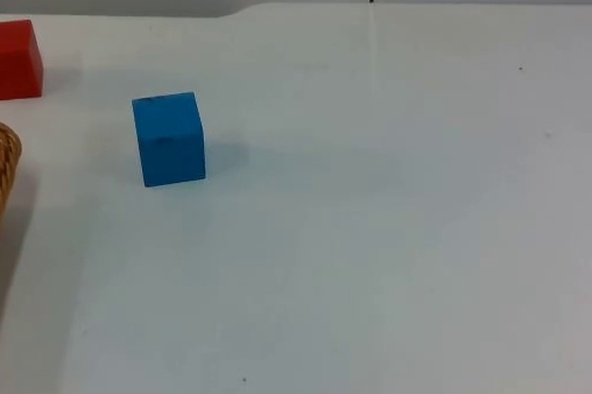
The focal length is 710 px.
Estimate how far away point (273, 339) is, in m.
0.467
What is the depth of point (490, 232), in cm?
52.3
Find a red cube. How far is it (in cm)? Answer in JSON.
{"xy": [7, 61], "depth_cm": 61.5}
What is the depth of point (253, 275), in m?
0.503
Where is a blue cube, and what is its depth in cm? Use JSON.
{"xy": [168, 120], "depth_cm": 53.2}
